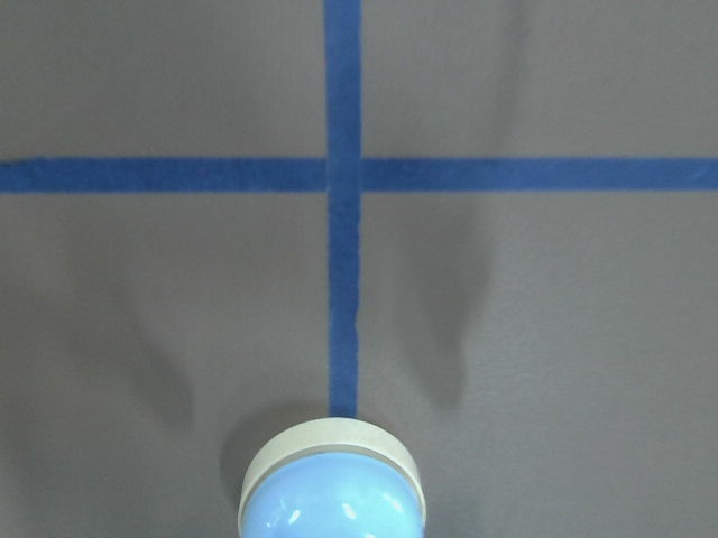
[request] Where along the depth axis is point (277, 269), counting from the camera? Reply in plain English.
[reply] It's roughly 16.4 cm from the lens.
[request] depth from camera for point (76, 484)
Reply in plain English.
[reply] 18.3 cm from the camera.
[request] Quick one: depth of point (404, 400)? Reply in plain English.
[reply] I'd estimate 18.1 cm.
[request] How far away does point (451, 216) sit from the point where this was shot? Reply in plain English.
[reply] Somewhere near 16.2 cm.
